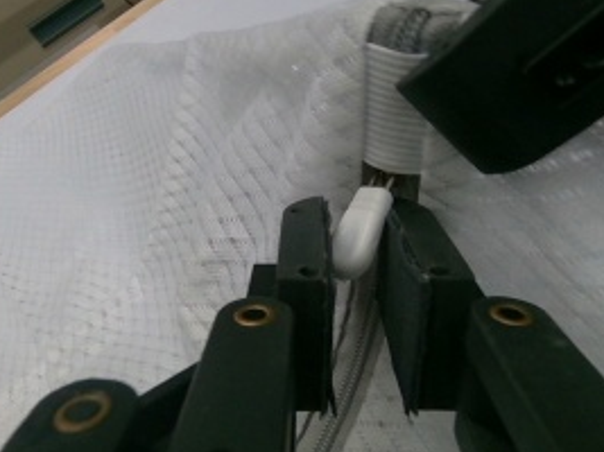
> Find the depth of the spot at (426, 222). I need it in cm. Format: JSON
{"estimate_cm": 9.0}
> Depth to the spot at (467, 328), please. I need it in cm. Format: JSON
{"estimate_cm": 7.2}
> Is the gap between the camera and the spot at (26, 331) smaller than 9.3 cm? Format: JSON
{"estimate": false}
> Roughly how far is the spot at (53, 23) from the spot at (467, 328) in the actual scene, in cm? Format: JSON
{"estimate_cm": 152.2}
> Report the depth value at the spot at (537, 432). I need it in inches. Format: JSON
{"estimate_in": 1.9}
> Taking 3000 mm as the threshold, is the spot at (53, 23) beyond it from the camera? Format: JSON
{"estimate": false}
